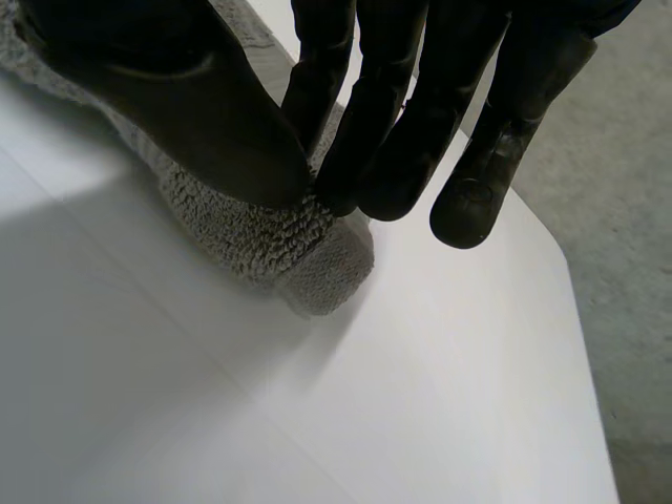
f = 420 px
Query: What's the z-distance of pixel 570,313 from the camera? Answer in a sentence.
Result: Pixel 570,313 sits about 45.4cm away.
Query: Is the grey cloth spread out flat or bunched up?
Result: It is bunched up rather than spread out flat.
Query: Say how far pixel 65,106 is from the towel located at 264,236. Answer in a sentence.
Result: I'd say 8.7cm.
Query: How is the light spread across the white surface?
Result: It is uneven, with a bright area towards the right and soft shadows on the left.
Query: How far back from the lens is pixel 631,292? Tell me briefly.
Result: Estimated at 60.6cm.
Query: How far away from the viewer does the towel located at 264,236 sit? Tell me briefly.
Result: 14.0cm.
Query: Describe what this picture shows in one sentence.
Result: Black robotic fingers are reaching over a grey, fuzzy cloth that lies on a smooth white surface, with a grey floor visible beyond the edge.
